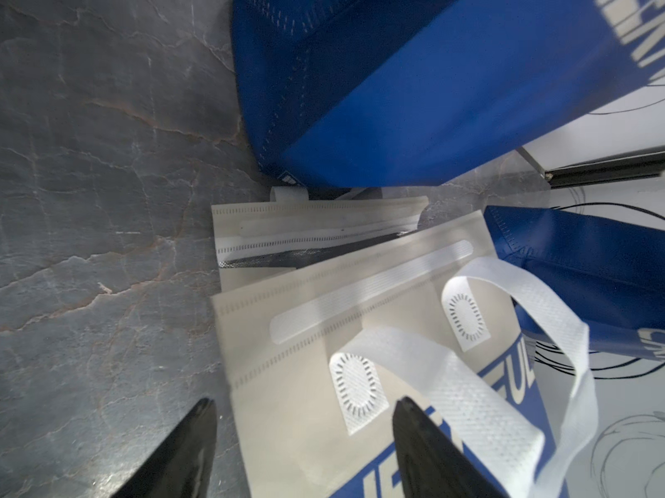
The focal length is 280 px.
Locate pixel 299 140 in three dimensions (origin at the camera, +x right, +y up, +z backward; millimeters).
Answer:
(-17, 51, -140)

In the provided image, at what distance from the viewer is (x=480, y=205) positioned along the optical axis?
0.419m

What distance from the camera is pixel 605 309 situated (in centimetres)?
28.3

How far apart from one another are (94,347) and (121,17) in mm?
167

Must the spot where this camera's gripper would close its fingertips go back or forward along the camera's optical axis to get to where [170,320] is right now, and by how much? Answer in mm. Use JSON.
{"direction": "forward", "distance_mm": 64}

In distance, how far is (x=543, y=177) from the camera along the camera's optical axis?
0.584 m

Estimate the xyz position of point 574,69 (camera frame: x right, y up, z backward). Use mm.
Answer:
(87, 61, -112)

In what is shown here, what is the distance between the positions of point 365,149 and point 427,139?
30 millimetres

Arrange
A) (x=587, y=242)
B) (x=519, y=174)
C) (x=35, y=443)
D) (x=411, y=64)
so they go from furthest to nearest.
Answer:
(x=519, y=174) > (x=587, y=242) > (x=35, y=443) > (x=411, y=64)

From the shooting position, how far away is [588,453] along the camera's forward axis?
0.546m

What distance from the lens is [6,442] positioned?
11.3cm

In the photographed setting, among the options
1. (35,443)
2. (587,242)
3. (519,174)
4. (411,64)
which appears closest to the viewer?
(411,64)

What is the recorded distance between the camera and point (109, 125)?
13.6 centimetres

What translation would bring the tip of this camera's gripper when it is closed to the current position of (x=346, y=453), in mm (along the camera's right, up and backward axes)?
(15, -23, -14)

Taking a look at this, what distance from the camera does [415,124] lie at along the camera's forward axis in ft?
0.431

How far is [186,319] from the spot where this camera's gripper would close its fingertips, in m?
0.108

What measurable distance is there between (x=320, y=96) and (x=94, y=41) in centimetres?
12.2

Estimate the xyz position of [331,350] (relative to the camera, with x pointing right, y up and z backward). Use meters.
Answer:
(-0.001, -0.039, -0.114)

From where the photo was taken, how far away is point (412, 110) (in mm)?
121

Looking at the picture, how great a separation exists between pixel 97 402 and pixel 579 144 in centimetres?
73.0

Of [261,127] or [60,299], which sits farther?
[261,127]

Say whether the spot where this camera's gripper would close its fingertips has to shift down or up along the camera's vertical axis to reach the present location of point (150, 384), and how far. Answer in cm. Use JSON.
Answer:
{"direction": "down", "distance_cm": 2.3}

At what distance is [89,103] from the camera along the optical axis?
131mm

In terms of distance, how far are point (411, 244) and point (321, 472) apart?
0.372ft

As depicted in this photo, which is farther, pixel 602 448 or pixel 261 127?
pixel 602 448

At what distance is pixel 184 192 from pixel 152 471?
139mm
